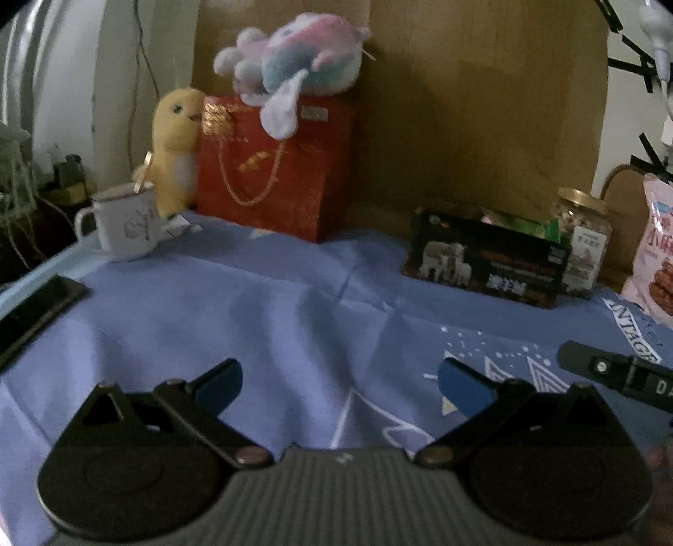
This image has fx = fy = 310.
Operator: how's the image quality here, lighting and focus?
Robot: The light is dim and the picture is a bit soft and grainy, but the main objects are still recognizable.
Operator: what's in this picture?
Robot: A gripper faces a table with a blue patterned cloth, holding a white mug, a phone-like dark slab, soft toys, a red bag, a black box, a jar and a pink snack packet.
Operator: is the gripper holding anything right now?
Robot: no, nothing between the fingers
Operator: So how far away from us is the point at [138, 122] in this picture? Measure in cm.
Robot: 51.0
